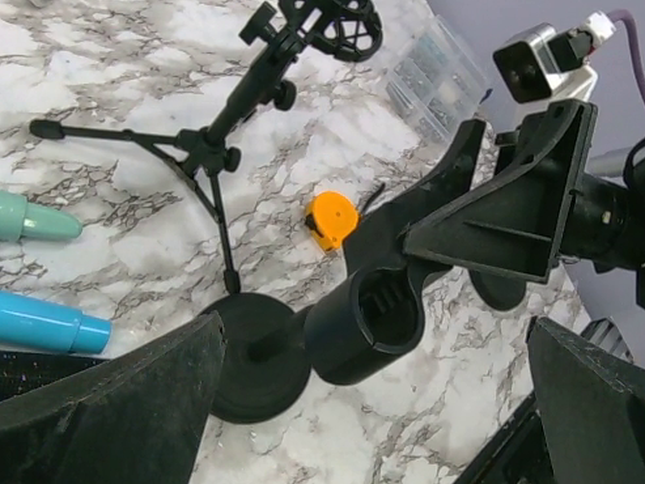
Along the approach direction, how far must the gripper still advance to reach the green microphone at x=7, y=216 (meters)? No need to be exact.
Approx. 0.16m.
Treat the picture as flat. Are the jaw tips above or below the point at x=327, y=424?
In the picture, the jaw tips are above the point at x=327, y=424.
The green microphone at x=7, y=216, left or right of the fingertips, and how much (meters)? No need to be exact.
Looks like 0.25m left.
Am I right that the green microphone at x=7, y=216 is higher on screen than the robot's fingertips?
Yes.
